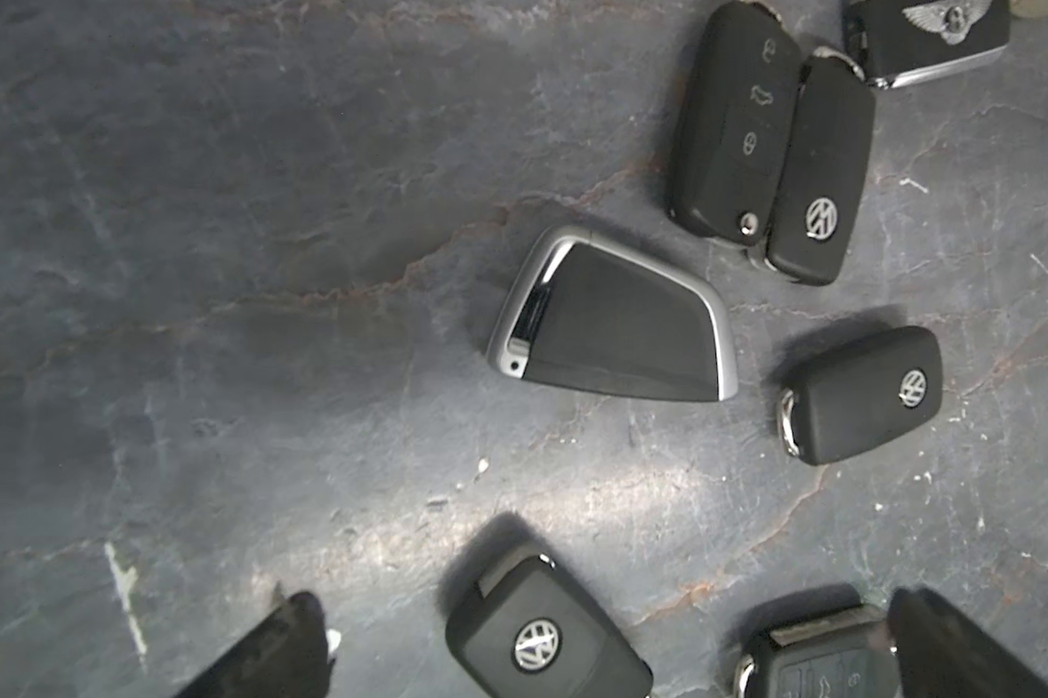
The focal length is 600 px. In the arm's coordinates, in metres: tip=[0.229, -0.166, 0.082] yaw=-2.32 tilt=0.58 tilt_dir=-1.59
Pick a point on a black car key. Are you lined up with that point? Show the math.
Black car key: pixel (866, 389)
Spot straight below the gripper: (484, 448)
Offset right in the picture ≈ 0.124 m
Offset up in the picture ≈ 0.006 m
Picture right, in the arm's axes = (cos(yaw), sin(yaw)) = (cos(-2.32), sin(-2.32)) = (-0.681, -0.732)
Picture up, in the arm's axes = (-sin(yaw), cos(yaw)) = (0.732, -0.681)
Move = offset right * picture right + offset up * picture up = 0.124 * (-0.681, -0.732) + 0.006 * (0.732, -0.681) = (-0.080, -0.095) m
Target = tip + move = (0.229, -0.166) + (-0.080, -0.095) = (0.149, -0.261) m
Length of the move = sqrt((-0.080)^2 + (-0.095)^2) = 0.124 m
Lined up (within 0.02 m)? 0.124 >= 0.02, so no
